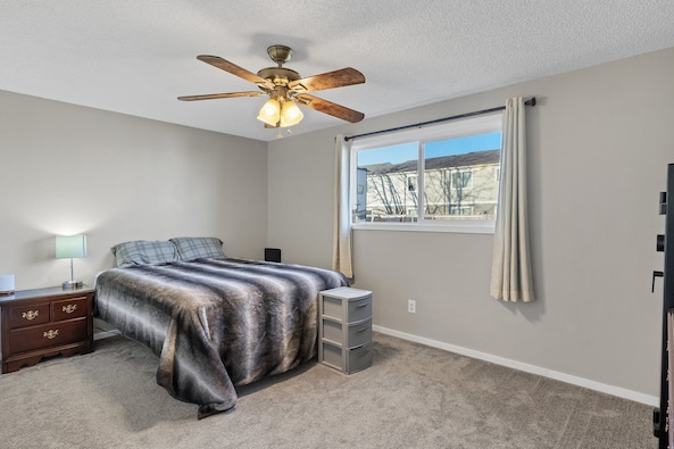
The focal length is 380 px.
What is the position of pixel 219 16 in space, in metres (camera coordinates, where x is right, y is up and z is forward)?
(-0.63, 1.13, 2.08)

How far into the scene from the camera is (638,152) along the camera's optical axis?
2.50 m

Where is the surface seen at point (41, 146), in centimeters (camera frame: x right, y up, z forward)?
(-271, 72, 355)

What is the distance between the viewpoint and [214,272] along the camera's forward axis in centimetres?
335

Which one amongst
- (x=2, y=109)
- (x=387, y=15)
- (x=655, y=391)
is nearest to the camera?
(x=387, y=15)

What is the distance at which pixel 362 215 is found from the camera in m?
4.35

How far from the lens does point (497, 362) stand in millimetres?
3150

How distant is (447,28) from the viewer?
7.22ft

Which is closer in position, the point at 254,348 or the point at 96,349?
the point at 254,348

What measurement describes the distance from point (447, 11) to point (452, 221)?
1962 mm

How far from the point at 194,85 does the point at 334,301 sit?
6.89ft

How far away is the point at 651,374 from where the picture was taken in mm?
2460

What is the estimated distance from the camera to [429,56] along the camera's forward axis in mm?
2581

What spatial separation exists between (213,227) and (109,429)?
2876 millimetres

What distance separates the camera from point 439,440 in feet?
6.79

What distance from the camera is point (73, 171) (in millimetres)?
3739

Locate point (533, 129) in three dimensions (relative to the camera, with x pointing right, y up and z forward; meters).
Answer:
(1.55, 0.75, 2.96)

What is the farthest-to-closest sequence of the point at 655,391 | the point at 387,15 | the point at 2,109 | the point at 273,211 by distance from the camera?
the point at 273,211, the point at 2,109, the point at 655,391, the point at 387,15

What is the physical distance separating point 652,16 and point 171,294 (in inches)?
128

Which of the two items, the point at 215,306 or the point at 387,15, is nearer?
the point at 387,15

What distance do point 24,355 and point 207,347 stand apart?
6.23 feet

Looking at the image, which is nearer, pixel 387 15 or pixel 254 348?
pixel 387 15

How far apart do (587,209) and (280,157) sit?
367 cm
